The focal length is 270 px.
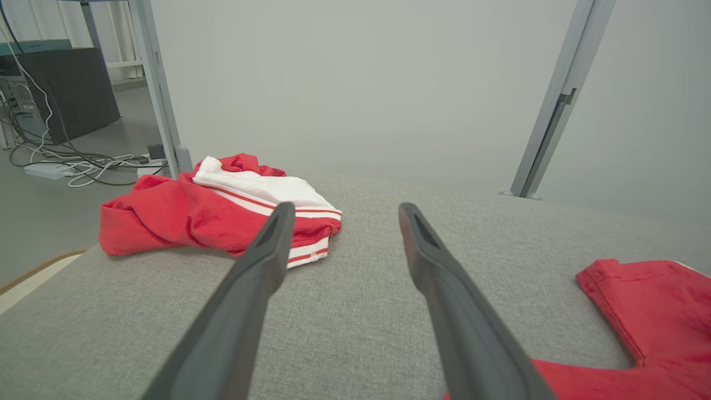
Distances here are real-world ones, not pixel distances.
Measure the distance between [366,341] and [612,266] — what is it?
0.224 metres

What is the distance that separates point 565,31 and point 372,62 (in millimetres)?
393

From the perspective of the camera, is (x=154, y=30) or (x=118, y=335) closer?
(x=118, y=335)

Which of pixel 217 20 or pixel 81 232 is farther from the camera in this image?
pixel 81 232

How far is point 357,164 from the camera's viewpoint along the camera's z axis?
2.465 ft

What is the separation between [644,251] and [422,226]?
14.44 inches

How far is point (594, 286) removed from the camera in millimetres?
228

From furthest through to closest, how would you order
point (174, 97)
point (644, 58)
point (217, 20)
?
point (174, 97) → point (217, 20) → point (644, 58)

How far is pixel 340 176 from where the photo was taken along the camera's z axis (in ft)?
1.417

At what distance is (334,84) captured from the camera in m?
0.665

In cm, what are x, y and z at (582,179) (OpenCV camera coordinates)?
(55.6, -3.0, 64.6)

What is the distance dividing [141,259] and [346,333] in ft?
0.704

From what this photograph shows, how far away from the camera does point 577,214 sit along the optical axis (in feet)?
1.166

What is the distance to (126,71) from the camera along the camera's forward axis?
7.861 feet

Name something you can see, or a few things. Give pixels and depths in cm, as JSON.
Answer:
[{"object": "bunched garment", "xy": [222, 211], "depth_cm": 26.8}, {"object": "shorts", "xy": [655, 300], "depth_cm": 20.3}]

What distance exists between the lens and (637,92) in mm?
539

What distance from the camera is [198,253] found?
0.876ft

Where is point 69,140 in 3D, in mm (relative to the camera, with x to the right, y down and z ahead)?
(-1325, -236, 1208)
